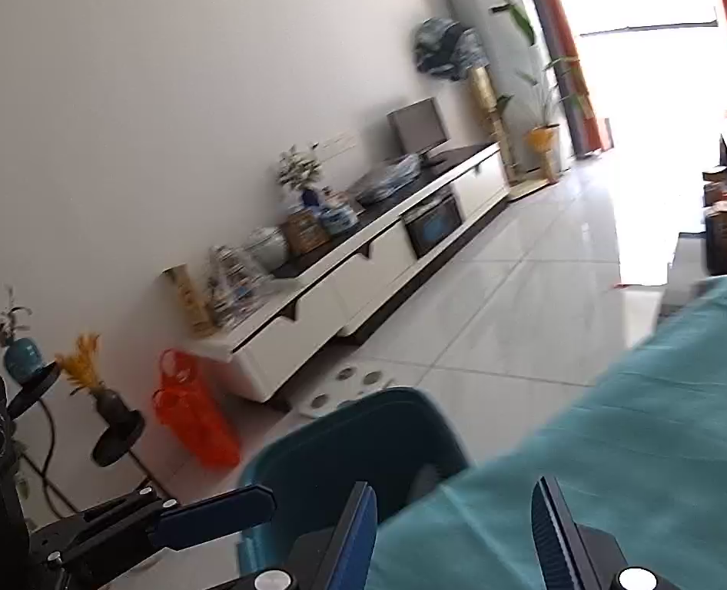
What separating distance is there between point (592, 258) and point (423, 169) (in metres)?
1.051

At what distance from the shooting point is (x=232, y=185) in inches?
72.35

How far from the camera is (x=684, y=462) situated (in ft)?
0.569

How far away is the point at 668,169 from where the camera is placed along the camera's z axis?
2412 millimetres

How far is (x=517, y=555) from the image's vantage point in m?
0.175

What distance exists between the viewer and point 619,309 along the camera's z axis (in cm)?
141.5

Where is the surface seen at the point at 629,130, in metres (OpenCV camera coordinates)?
(1.889, -1.321, 2.997)

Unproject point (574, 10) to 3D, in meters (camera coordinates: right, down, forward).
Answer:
(1.368, -2.159, 2.748)

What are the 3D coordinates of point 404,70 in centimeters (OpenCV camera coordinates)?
(18.1, -131.7, 253.4)

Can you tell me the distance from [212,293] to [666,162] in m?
2.731

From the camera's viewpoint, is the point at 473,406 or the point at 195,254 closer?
the point at 473,406

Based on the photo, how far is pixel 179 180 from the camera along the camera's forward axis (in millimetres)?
1678

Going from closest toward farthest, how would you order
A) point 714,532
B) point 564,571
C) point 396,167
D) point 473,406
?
point 564,571
point 714,532
point 473,406
point 396,167

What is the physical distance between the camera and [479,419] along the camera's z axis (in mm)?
1238

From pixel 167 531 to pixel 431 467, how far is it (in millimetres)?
283

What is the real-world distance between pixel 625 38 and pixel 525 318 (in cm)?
256.3

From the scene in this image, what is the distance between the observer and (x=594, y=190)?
247.9 centimetres

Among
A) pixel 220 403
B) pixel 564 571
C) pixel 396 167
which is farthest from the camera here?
pixel 396 167

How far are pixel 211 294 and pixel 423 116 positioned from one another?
1.573 m

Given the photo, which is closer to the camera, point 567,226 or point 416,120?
point 567,226

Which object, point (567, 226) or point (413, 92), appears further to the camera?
point (413, 92)

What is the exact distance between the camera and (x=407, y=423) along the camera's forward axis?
399 mm

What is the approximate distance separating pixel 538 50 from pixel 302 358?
8.069ft
